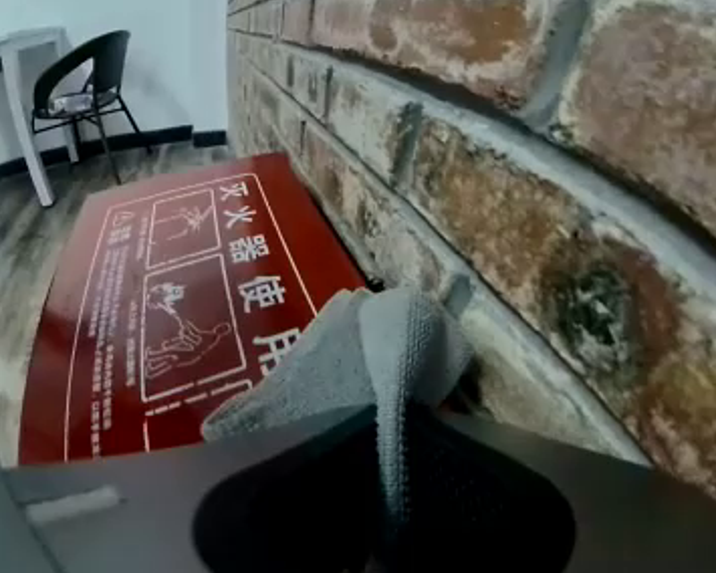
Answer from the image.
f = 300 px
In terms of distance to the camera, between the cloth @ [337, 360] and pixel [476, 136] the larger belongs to the cloth @ [337, 360].
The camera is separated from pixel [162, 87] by 53.2 inches.
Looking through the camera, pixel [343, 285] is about 6.4 inches away.
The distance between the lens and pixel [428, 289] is 5.9 inches.
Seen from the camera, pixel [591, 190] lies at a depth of 2.6 inches.
